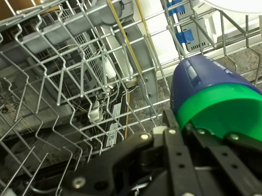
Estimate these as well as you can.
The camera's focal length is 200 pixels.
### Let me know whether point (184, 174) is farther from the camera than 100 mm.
no

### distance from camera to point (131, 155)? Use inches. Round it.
about 4 in

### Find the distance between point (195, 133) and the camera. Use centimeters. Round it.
about 12 cm

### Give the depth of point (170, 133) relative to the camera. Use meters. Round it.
about 0.12 m

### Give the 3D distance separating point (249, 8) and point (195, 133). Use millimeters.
about 121 mm

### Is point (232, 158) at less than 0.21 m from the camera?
yes

